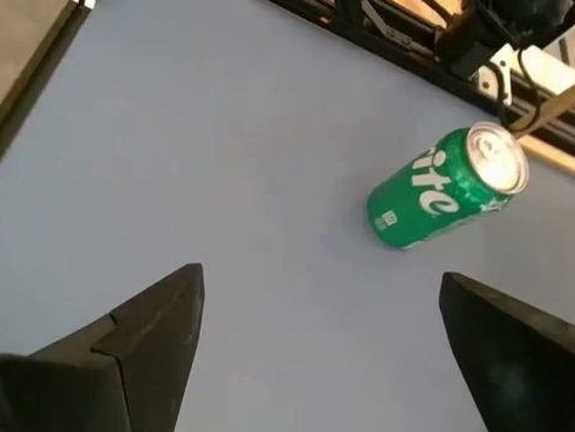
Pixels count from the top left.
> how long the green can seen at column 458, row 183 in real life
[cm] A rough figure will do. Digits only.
13
